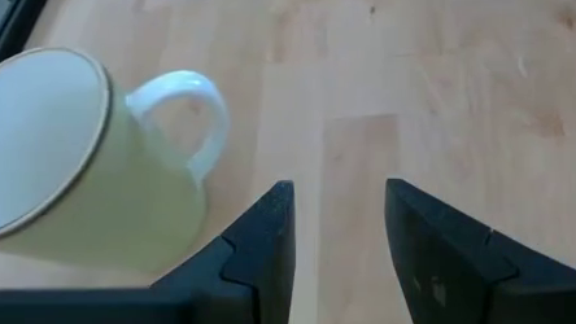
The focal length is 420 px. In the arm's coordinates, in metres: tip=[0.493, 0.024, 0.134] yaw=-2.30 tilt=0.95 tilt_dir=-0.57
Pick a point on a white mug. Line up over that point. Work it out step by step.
White mug: at (48, 167)
Where the gripper would land: (376, 295)
Gap right in the image: about -0.116 m
Gap up in the image: about 0.031 m
Image right, in the arm's axes = (cos(yaw), sin(yaw)) = (cos(-2.30), sin(-2.30)) = (-0.666, -0.746)
Image up, in the arm's axes = (-sin(yaw), cos(yaw)) = (0.746, -0.666)
Move = gap right * image right + gap up * image up = -0.116 * (-0.666, -0.746) + 0.031 * (0.746, -0.666) = (0.100, 0.066) m
Target = tip + move = (0.493, 0.024) + (0.100, 0.066) = (0.593, 0.090) m
Distance to move = sqrt(0.100^2 + 0.066^2) = 0.120 m
Already lined up (within 0.02 m)? 0.120 >= 0.02, so no
